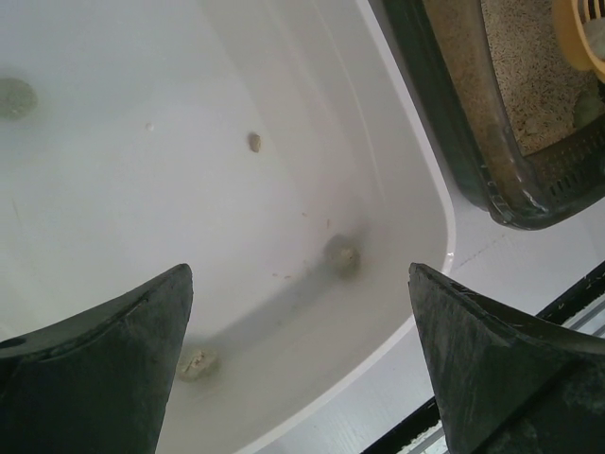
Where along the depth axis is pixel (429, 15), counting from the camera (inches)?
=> 12 in.
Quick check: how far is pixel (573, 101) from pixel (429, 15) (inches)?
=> 9 in.
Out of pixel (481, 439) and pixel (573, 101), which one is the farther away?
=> Pixel (573, 101).
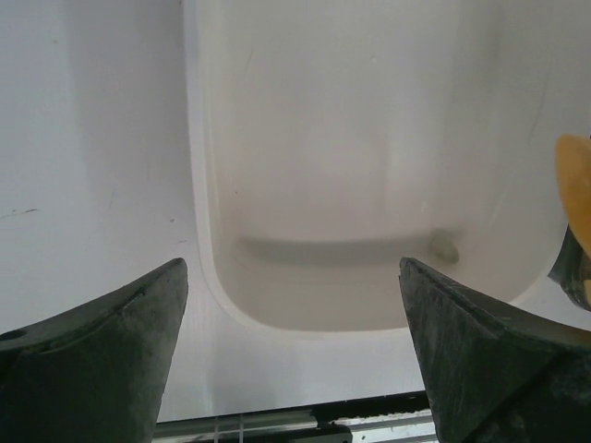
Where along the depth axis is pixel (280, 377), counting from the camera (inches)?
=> 15 in.
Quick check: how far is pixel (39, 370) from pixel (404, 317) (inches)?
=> 12 in.
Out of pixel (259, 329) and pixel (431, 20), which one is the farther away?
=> Pixel (431, 20).
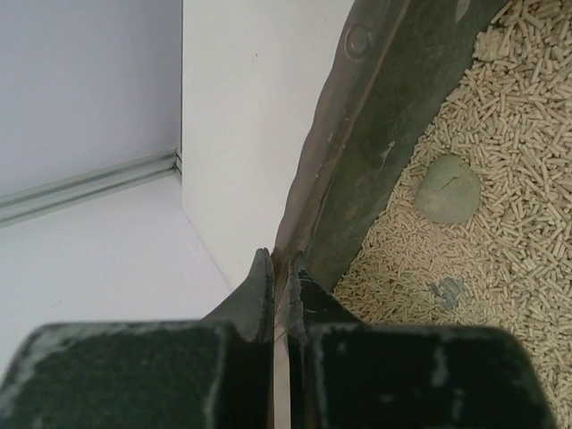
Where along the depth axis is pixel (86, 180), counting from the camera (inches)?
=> 21 in.
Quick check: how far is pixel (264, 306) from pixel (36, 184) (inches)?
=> 21 in.
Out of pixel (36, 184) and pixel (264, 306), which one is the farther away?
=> Pixel (36, 184).
